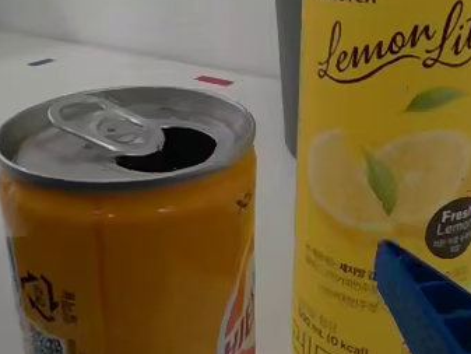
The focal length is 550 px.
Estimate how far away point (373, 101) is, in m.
0.158
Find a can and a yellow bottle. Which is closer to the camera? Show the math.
Can: pixel (130, 249), depth ≈ 9.1 cm
Yellow bottle: pixel (407, 23), depth ≈ 14.8 cm
Compare the depths: 9.1 < 14.8
Closer to the camera: can
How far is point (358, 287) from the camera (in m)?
0.178
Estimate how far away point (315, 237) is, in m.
0.186
